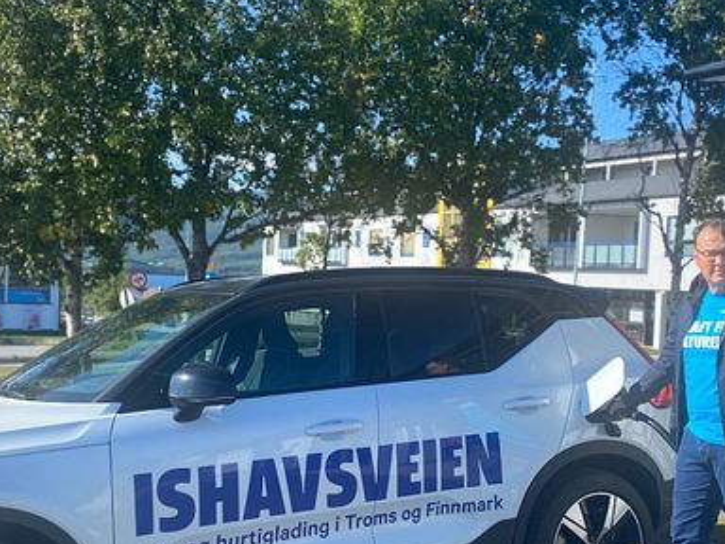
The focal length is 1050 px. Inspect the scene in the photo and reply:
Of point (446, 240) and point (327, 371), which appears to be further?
point (446, 240)

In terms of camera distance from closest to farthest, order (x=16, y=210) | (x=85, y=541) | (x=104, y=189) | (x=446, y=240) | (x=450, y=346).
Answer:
(x=85, y=541) → (x=450, y=346) → (x=104, y=189) → (x=16, y=210) → (x=446, y=240)

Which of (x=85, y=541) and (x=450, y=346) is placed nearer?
(x=85, y=541)

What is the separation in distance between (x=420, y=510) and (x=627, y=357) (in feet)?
5.18

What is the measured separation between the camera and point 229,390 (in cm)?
436

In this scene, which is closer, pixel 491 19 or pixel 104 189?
pixel 104 189

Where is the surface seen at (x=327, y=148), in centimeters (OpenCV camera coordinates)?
(-38, -135, 1143)

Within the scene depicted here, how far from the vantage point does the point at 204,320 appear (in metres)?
4.74

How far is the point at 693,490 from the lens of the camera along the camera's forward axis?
4.98 m

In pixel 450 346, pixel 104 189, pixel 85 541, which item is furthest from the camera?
pixel 104 189

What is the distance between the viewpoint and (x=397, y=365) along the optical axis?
5.05 m

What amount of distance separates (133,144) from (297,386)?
499 centimetres

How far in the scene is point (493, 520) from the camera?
5.13 m

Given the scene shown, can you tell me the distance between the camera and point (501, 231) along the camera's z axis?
1395 cm

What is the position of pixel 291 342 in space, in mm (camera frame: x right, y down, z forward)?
(-332, 330, 4884)

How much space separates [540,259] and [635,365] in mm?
9821

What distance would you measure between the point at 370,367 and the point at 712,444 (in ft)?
5.23

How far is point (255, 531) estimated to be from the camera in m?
4.48

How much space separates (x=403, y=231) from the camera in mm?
13950

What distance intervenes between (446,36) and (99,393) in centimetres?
872

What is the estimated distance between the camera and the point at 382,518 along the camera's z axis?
4.81m

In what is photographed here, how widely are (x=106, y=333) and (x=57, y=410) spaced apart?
0.93 m

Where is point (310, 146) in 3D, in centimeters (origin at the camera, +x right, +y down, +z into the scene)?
(-53, -129, 1071)
